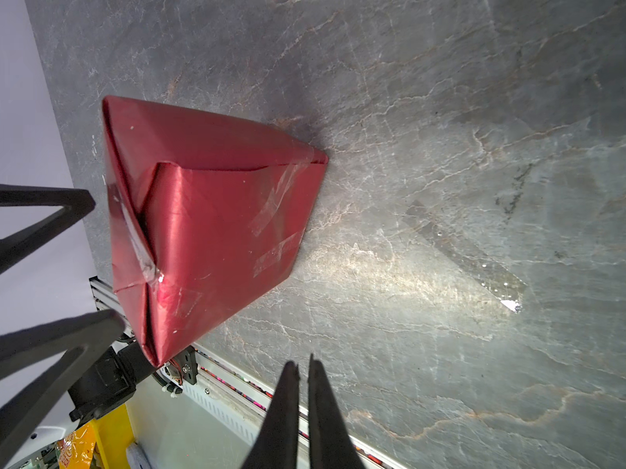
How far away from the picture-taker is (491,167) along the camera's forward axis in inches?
6.48

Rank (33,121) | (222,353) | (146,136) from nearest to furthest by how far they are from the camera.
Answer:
(146,136) < (222,353) < (33,121)

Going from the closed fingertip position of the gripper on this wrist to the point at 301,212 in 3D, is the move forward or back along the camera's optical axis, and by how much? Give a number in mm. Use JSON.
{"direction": "forward", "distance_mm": 124}

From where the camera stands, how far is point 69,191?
6.35 inches

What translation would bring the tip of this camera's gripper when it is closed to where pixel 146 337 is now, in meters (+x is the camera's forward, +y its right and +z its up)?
(0.068, -0.101, -0.014)

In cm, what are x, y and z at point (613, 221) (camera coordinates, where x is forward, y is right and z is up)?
(14.5, 15.8, 0.7)

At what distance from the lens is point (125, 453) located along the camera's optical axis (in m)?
0.746

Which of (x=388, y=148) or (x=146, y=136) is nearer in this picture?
(x=146, y=136)

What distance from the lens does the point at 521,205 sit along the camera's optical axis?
16.3cm

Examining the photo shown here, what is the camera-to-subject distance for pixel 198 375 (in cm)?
45.1

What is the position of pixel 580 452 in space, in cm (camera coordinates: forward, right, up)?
(18.4, 17.5, -13.4)

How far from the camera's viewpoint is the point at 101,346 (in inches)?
4.65

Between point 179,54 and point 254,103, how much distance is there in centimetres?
11.8

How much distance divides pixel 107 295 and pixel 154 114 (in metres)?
0.632

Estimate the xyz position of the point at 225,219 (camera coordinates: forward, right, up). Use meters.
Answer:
(0.147, -0.050, 0.008)

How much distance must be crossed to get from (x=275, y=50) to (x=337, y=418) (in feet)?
0.802

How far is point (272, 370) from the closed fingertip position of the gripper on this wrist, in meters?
0.271

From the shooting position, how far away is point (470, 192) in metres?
0.174

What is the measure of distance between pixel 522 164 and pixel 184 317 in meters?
0.219

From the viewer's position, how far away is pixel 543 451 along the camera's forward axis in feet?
0.641

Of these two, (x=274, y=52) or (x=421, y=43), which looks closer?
(x=421, y=43)

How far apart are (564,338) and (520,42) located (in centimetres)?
16.5

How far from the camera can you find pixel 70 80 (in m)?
0.431

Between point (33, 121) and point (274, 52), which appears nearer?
point (274, 52)

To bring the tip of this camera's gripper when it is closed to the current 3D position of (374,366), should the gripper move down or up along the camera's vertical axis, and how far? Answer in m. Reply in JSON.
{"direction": "down", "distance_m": 0.067}

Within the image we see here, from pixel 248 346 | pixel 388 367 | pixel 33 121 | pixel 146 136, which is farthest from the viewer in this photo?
pixel 33 121

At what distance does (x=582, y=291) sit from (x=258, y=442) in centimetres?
19.6
